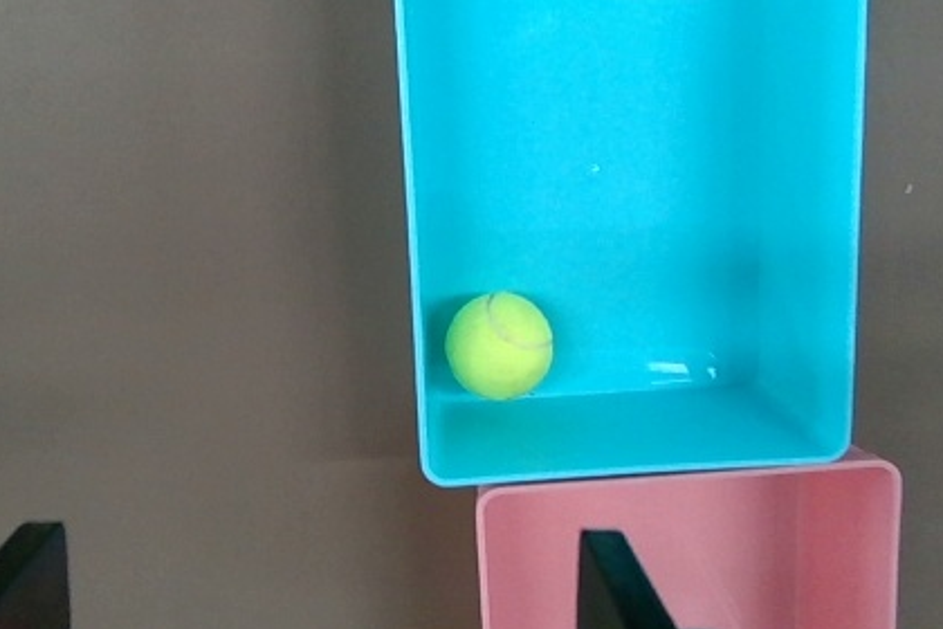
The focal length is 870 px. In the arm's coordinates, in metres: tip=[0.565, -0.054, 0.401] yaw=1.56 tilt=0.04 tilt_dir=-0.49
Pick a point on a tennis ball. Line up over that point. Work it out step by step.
Tennis ball: pixel (499, 335)
Where the gripper would land: (375, 231)
Gap right in the picture ≈ 0.075 m
Gap up in the picture ≈ -0.056 m
Picture right, in the arm's axes = (cos(yaw), sin(yaw)) = (cos(1.56), sin(1.56)) = (0.011, 1.000)
Picture up, in the arm's axes = (-sin(yaw), cos(yaw)) = (-1.000, 0.011)
Move = gap right * picture right + gap up * picture up = 0.075 * (0.011, 1.000) + (-0.056) * (-1.000, 0.011) = (0.057, 0.074) m
Goal = tip + move = (0.565, -0.054) + (0.057, 0.074) = (0.622, 0.020) m
Distance to move = sqrt(0.057^2 + 0.074^2) = 0.093 m
Lined up before moving (within 0.02 m)? 0.093 >= 0.02, so no
